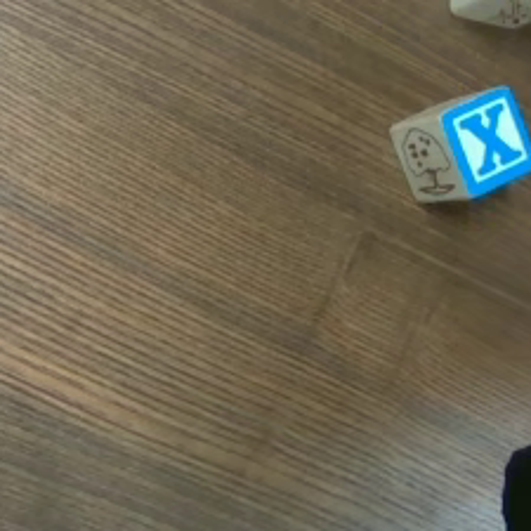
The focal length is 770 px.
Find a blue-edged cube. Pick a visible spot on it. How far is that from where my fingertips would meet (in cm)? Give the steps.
Where the fingertips would meet: pixel (148, 476), depth ≈ 9.5 cm
Blue-edged cube: pixel (463, 142), depth ≈ 24.6 cm
Forward = object depth - fingertip depth = 24.6 - 9.5 = 15.1 cm
Right of the fingertips ≈ 10.0 cm
Down from the fingertips ≈ -5.4 cm
Straight-line distance = √(forward² + right² + down²) = √(15.1² + 10.0² + (-5.4)²) = 18.9 cm
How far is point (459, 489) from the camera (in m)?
0.275
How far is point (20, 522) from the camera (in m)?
0.236
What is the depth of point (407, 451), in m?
0.271
